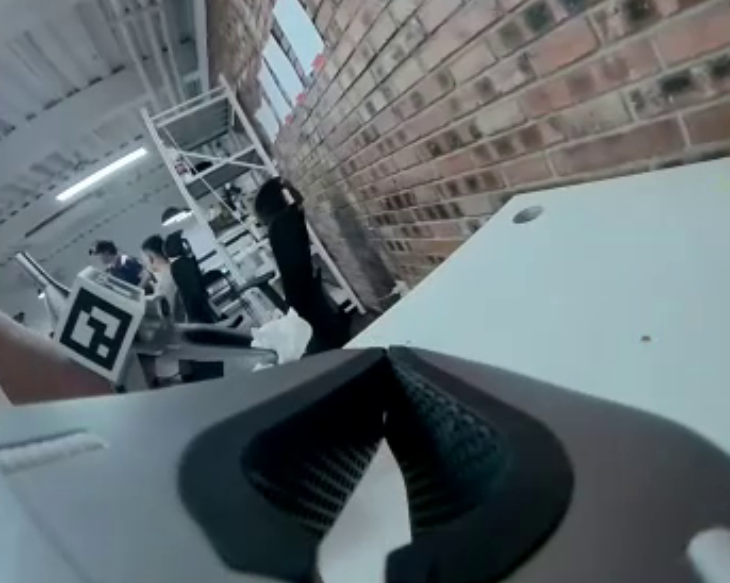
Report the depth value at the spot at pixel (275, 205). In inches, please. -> 50.3 in
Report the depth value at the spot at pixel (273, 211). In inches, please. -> 49.5 in
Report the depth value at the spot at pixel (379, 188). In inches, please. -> 42.9 in
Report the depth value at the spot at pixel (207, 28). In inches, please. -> 64.2 in
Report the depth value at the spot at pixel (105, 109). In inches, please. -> 94.7 in
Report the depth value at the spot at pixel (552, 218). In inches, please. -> 17.7 in
